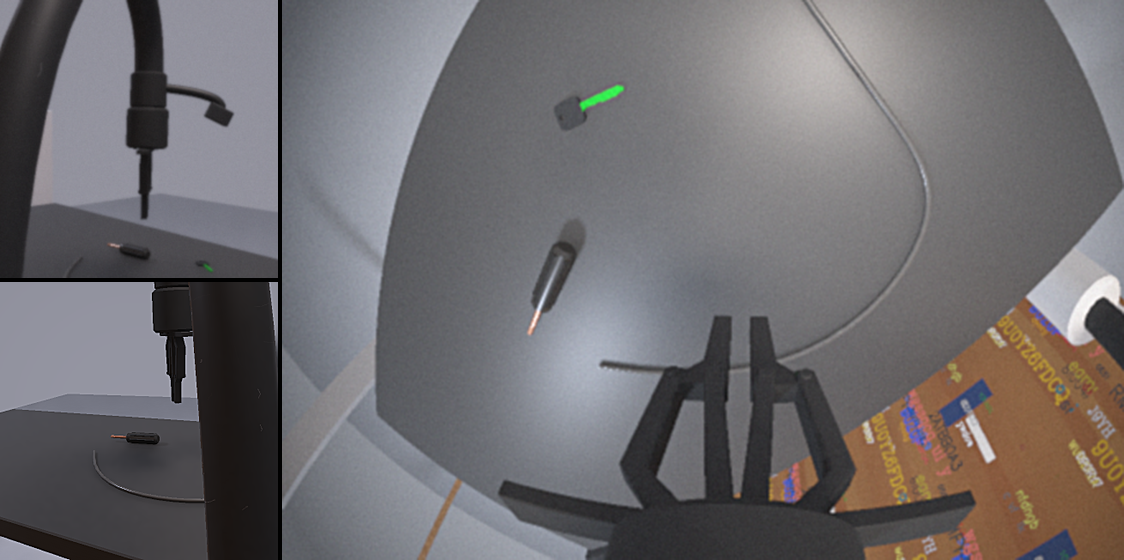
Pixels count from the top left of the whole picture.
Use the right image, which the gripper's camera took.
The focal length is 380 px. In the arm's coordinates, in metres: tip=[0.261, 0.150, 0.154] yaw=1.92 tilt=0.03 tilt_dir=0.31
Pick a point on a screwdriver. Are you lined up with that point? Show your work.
Screwdriver: at (551, 279)
Going straight down, the gripper lands at: (743, 236)
Offset right in the image ≈ -0.147 m
Offset up in the image ≈ -0.029 m
Image right, in the arm's axes = (cos(yaw), sin(yaw)) = (cos(1.92), sin(1.92)) = (-0.342, 0.940)
Image up, in the arm's axes = (-sin(yaw), cos(yaw)) = (-0.940, -0.342)
Move = offset right × image right + offset up × image up = -0.147 × (-0.342, 0.940) + (-0.029) × (-0.940, -0.342) = (0.078, -0.128) m
Goal = tip + move = (0.261, 0.150) + (0.078, -0.128) = (0.339, 0.022) m
Length of the move = √(0.078² + (-0.128)²) = 0.150 m
Lined up (within 0.02 m)? 0.150 ≥ 0.02, so no
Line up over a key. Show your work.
Key: at (577, 107)
Going straight down, the gripper lands at: (743, 236)
Offset right in the image ≈ -0.113 m
Offset up in the image ≈ 0.095 m
Image right, in the arm's axes = (cos(yaw), sin(yaw)) = (cos(1.92), sin(1.92)) = (-0.342, 0.940)
Image up, in the arm's axes = (-sin(yaw), cos(yaw)) = (-0.940, -0.342)
Move = offset right × image right + offset up × image up = -0.113 × (-0.342, 0.940) + 0.095 × (-0.940, -0.342) = (-0.051, -0.139) m
Goal = tip + move = (0.261, 0.150) + (-0.051, -0.139) = (0.210, 0.011) m
Length of the move = √((-0.051)² + (-0.139)²) = 0.148 m
Already lined up (within 0.02 m)? 0.148 ≥ 0.02, so no
